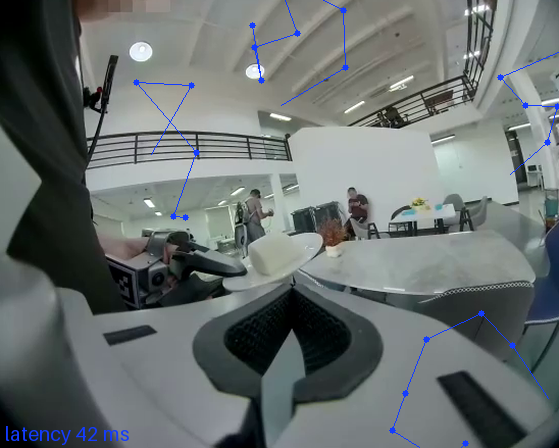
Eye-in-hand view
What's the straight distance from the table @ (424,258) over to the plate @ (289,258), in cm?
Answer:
79
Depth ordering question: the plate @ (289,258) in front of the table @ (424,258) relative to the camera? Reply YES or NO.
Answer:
YES
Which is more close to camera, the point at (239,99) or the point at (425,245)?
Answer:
point at (425,245)
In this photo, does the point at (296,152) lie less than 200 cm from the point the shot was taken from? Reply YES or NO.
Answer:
NO
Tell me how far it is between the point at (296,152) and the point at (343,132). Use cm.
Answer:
187
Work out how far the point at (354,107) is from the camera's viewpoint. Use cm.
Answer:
604
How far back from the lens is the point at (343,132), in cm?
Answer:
343
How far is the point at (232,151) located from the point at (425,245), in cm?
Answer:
466
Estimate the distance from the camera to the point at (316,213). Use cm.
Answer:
397
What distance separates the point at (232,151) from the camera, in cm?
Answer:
410
